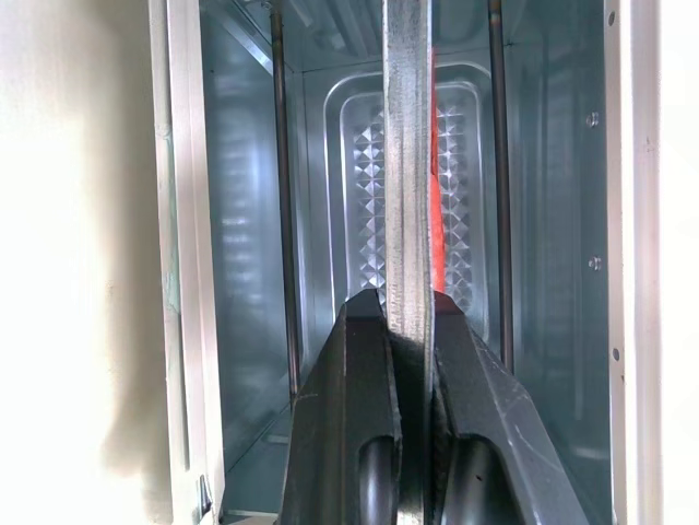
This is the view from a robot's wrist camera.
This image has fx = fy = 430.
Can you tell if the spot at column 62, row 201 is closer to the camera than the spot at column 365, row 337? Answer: no
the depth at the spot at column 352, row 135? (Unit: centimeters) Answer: 36 cm
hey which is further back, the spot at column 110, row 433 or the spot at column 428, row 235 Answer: the spot at column 110, row 433
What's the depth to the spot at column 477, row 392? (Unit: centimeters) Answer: 6 cm
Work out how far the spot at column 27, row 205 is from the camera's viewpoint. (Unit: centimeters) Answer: 17 cm
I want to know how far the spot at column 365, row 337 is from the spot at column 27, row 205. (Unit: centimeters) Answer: 16 cm
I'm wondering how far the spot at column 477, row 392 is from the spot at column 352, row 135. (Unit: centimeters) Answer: 32 cm
